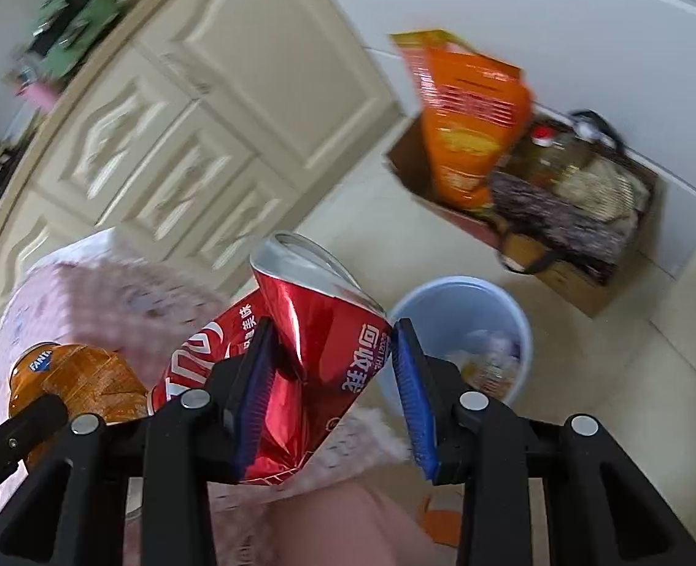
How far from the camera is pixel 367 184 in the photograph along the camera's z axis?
111.5cm

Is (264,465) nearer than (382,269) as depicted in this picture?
Yes

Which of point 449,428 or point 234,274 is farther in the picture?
point 234,274

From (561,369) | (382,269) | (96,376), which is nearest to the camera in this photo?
(96,376)

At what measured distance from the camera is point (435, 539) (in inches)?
23.38

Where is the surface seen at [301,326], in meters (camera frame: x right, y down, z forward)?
(-0.014, 0.013, 0.113)

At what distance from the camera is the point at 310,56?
83.5 cm

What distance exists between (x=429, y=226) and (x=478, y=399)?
919 mm

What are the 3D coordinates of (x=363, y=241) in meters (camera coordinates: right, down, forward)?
(0.042, -0.115, 1.054)

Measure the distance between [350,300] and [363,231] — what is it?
0.956m

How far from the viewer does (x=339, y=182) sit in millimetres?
1162

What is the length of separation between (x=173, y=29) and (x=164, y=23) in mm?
27

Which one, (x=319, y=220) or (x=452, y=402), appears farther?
(x=319, y=220)

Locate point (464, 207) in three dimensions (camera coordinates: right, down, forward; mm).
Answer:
(261, -164, 805)

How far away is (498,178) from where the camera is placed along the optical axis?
0.567 m

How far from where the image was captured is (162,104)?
71.2 cm

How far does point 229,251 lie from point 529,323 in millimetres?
839

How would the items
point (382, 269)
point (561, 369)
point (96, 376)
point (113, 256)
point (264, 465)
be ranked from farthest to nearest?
point (382, 269)
point (561, 369)
point (113, 256)
point (96, 376)
point (264, 465)

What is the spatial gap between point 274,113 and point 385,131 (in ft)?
1.315

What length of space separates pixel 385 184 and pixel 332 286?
1013 mm

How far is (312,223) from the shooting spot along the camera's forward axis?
1.168 m

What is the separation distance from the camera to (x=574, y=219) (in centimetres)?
48.7

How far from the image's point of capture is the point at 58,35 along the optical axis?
53.5 centimetres
